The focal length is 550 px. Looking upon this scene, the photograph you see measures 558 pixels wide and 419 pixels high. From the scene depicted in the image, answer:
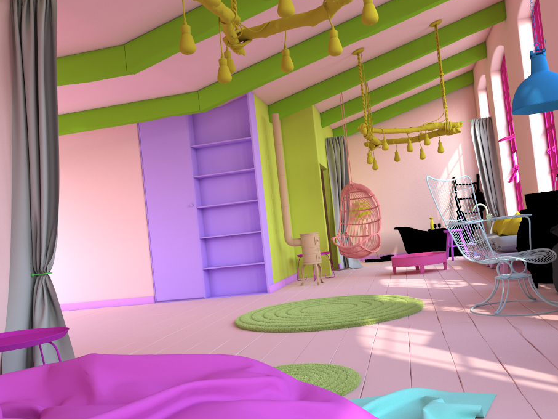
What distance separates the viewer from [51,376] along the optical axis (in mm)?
1887

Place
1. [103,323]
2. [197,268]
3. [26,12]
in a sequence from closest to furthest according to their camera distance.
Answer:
[26,12]
[103,323]
[197,268]

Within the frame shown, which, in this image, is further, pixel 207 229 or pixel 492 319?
pixel 207 229

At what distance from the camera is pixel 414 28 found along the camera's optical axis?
8.34 metres

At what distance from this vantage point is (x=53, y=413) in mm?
1555

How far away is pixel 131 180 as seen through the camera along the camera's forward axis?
28.2 ft

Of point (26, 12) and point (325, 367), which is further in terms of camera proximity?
point (26, 12)

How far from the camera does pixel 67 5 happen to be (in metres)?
4.60

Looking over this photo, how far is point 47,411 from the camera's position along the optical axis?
1606 mm

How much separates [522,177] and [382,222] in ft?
15.3

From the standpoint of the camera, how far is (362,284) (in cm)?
796

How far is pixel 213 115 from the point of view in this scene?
857 cm

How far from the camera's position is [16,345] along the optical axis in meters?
2.68

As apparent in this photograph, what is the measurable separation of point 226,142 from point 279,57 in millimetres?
1663

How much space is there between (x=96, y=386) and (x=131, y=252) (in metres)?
6.99

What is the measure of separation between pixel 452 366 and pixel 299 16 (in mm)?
2613

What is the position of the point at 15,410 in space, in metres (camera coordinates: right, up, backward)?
(-0.85, -0.65, -1.76)

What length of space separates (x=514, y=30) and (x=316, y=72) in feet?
9.85

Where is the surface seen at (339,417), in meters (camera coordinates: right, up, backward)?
(0.19, -0.66, -1.72)

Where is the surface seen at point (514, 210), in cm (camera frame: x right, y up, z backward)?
(446, -2, -1033)

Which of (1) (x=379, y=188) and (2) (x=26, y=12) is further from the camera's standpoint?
(1) (x=379, y=188)

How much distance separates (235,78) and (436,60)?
4.97 meters

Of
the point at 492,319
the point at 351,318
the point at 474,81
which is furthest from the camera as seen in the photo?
the point at 474,81
